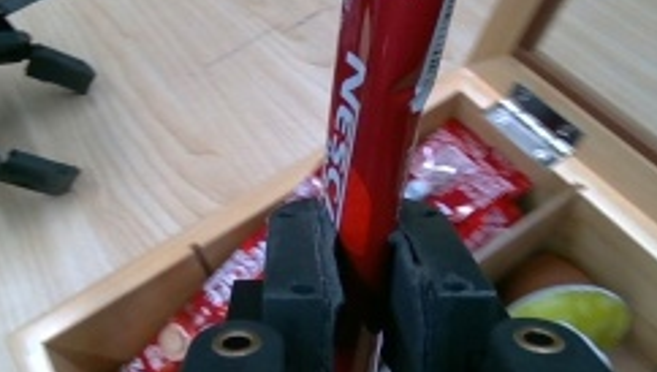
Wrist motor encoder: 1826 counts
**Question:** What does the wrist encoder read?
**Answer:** 1826 counts

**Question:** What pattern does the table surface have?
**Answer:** Wood grain

**Question:** what depth is the point at <291, 215> at
Use cm.
**Answer:** About 10.1 cm from the camera.

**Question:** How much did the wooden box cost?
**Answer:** I can't tell the box's price from the photo.

**Question:** Can you see whether the sachet near <403, 42> or the box near <137, 286> is farther from the camera?
**Answer:** The box is further away.

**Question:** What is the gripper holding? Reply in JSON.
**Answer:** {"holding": "red stick-shaped packet"}

**Question:** Estimate how far the sachet near <403, 42> lies from the box near <137, 286> in the physical scene. Use cm.
**Answer:** ~18.5 cm

